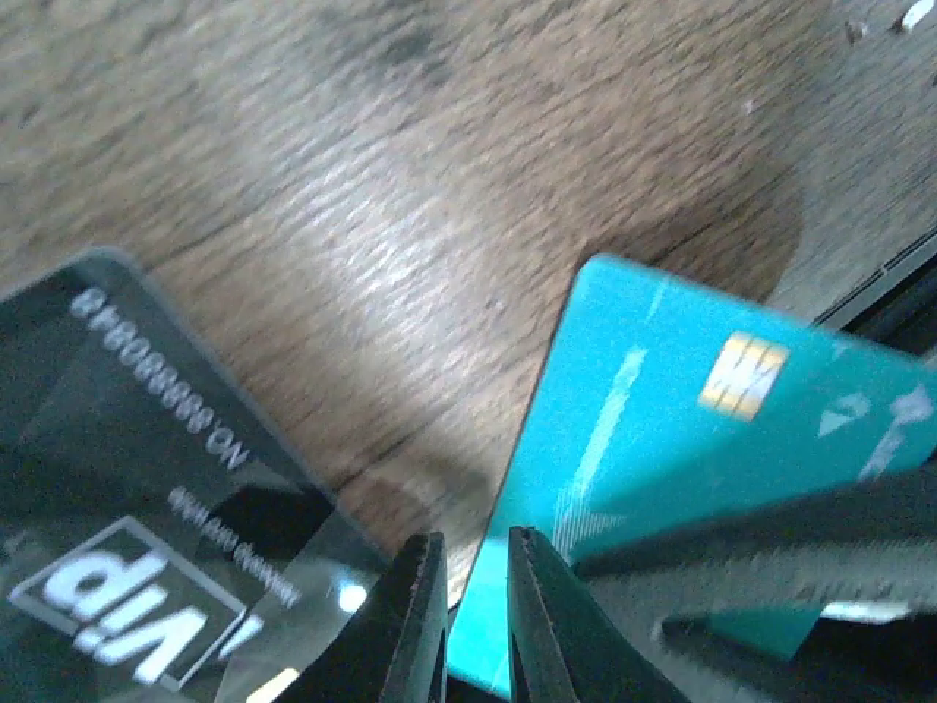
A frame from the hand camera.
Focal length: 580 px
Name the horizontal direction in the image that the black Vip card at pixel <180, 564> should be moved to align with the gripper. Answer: right
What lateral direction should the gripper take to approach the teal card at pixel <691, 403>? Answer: right
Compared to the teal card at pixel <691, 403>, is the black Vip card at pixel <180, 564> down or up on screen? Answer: down
